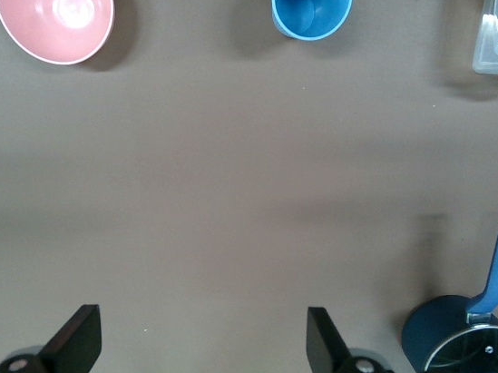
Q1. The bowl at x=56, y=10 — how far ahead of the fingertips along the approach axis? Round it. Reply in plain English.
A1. In the pointing direction, the distance still to close between the jaws and the bowl is 12 inches.

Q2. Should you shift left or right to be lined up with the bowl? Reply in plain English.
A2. The bowl lies to the gripper's left.

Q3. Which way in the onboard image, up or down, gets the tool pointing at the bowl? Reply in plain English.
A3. To point right at the bowl, the image-frame shift for the gripper is up.

